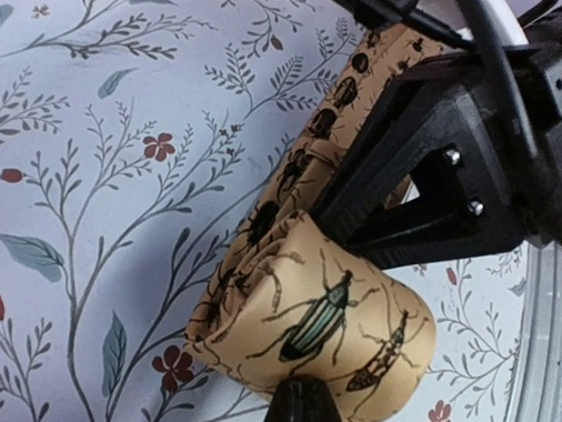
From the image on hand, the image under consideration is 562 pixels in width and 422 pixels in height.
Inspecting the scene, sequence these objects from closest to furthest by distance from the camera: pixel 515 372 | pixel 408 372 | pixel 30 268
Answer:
pixel 408 372 → pixel 30 268 → pixel 515 372

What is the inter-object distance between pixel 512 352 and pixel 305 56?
228 mm

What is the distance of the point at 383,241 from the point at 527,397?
17.7 cm

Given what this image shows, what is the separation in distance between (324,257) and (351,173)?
0.050 metres

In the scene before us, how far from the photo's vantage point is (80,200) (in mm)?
130

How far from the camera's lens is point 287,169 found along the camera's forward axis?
0.561 feet

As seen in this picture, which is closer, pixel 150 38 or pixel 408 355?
pixel 408 355

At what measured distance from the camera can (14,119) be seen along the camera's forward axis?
0.127m

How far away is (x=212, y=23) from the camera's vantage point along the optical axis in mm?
192

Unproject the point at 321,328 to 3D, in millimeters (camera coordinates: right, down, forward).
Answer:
(9, 28, 87)

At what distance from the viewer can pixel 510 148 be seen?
0.105m

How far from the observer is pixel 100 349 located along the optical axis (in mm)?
114

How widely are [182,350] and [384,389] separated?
0.072 m

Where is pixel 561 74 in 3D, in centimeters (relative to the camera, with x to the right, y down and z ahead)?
(7.7, -3.8, 8.0)

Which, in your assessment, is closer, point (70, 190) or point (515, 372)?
point (70, 190)

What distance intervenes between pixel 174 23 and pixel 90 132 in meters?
0.082

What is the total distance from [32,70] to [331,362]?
166 mm

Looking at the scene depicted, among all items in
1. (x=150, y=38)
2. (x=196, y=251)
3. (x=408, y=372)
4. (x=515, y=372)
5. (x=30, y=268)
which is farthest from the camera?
(x=515, y=372)

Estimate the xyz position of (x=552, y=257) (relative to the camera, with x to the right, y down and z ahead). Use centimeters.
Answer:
(23.0, 4.1, 26.4)

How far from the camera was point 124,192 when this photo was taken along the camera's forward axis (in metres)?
0.139

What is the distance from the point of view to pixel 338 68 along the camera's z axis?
223 millimetres

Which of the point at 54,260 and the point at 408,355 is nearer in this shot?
the point at 408,355

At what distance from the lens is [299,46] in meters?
0.216
